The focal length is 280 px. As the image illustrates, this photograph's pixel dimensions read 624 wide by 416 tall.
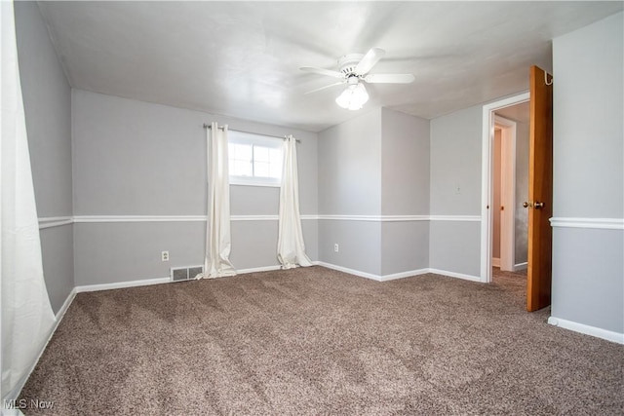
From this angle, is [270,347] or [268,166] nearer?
[270,347]

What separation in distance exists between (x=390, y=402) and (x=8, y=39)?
82.5 inches

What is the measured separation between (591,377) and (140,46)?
3.48 m

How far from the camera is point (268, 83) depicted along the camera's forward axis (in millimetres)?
2781

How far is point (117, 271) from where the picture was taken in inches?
122

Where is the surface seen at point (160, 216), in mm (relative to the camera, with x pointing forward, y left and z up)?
(3359, 1822, -105)

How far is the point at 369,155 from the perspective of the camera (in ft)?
11.7

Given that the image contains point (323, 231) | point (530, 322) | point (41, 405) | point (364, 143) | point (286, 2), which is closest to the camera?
point (41, 405)

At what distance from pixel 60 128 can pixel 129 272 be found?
160 cm

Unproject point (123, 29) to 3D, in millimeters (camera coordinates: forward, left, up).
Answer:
(1948, 1315, 1244)

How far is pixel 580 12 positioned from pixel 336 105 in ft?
6.96

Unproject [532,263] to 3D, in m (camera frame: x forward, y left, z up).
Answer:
(2.17, -1.71, -0.43)

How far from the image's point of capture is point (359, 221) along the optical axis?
12.2 feet

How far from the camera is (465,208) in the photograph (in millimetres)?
3504

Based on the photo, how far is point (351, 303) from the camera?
2535 mm

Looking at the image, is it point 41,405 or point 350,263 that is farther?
point 350,263

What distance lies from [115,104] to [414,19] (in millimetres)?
3144

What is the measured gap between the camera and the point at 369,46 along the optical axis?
2.11 m

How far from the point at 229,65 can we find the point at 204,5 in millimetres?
717

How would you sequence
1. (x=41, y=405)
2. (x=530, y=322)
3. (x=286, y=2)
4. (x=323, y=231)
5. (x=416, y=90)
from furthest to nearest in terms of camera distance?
(x=323, y=231), (x=416, y=90), (x=530, y=322), (x=286, y=2), (x=41, y=405)

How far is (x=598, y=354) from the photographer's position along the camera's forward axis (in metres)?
1.60

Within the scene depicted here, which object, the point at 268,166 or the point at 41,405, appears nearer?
the point at 41,405

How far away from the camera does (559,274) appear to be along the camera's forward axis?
202 centimetres
